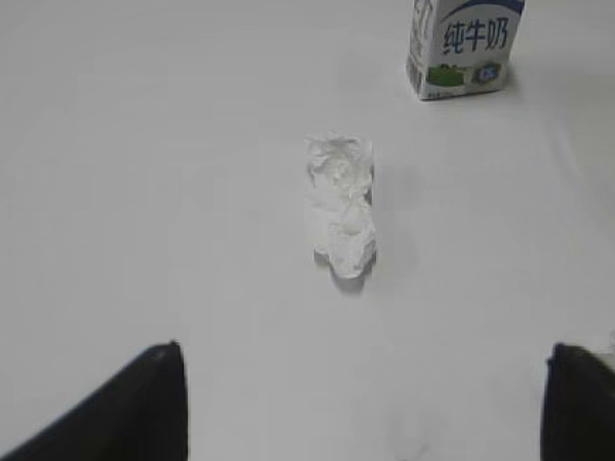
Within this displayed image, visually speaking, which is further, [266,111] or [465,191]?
[266,111]

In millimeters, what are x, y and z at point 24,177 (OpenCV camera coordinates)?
(-173, -33, 441)

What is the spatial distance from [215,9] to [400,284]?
11.32 inches

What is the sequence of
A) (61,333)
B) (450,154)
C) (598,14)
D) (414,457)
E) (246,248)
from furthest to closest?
(598,14), (450,154), (246,248), (61,333), (414,457)

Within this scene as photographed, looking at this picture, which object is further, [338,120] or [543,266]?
[338,120]

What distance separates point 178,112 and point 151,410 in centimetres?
39.4

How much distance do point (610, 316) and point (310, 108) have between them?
9.23 inches

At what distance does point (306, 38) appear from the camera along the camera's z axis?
1.730 feet

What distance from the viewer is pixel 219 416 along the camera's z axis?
1.136 feet

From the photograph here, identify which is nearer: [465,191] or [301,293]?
[301,293]

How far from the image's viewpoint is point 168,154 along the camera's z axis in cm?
45.3

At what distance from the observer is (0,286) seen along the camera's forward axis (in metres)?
0.393

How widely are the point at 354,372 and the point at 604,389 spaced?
0.267m

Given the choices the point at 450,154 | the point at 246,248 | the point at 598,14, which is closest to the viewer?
the point at 246,248

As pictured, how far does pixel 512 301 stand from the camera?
38.3 cm

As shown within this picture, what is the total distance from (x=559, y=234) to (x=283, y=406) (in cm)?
19.4

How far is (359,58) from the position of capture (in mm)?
512

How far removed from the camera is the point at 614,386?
99mm

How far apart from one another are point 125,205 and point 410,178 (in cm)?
17.7

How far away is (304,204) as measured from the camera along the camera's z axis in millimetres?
427

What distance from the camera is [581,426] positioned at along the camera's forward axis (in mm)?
100

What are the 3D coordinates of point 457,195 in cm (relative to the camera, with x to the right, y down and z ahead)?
(9.4, -2.2, 43.0)

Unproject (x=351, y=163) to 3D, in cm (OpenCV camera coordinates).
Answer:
(2.7, -4.1, 42.1)
